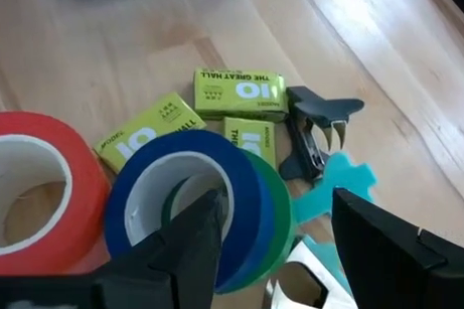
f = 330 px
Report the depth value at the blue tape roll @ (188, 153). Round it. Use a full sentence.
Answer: Measured from the camera, the blue tape roll @ (188, 153) is 12 cm away.
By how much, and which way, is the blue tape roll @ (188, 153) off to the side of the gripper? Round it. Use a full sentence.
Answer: Laterally, the blue tape roll @ (188, 153) lies away from the gripper tips by 3 cm left.
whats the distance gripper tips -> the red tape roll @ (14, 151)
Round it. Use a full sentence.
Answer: From the end effector fingertips to the red tape roll @ (14, 151) it is 11 cm.
